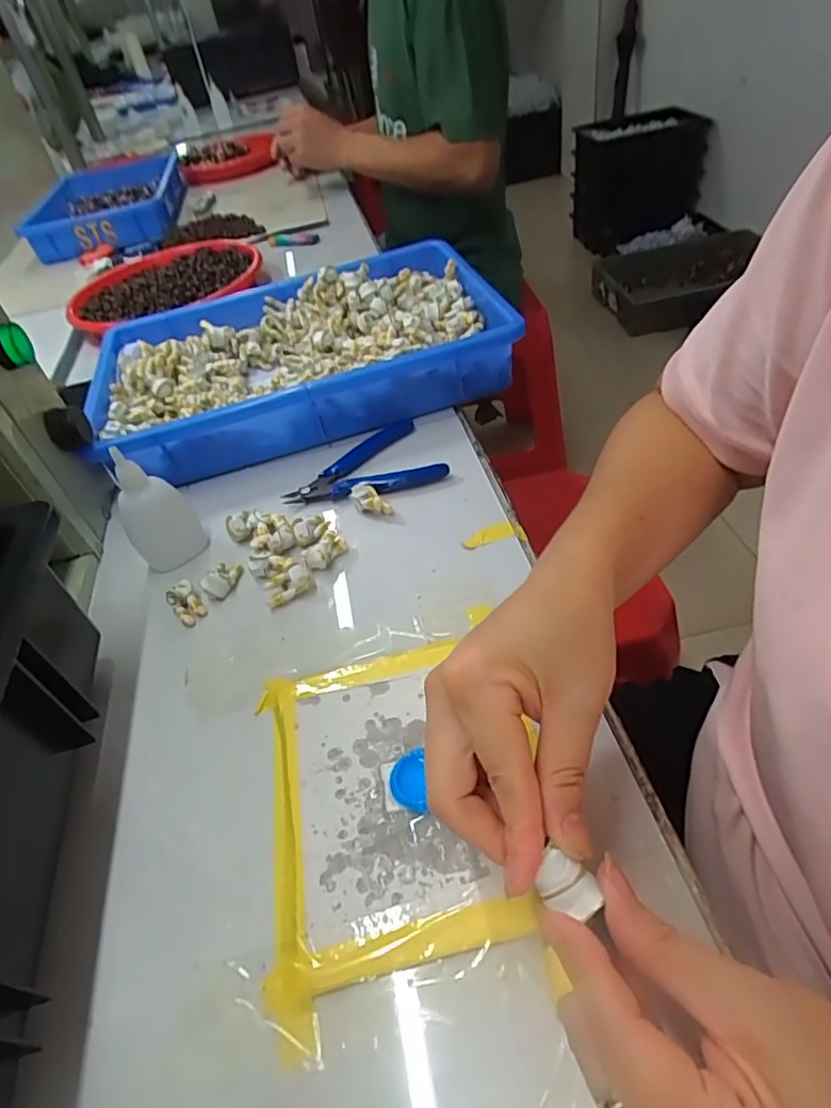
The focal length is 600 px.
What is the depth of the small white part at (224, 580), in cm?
40.4
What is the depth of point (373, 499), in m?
0.425
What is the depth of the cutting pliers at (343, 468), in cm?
47.1
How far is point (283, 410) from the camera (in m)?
0.537
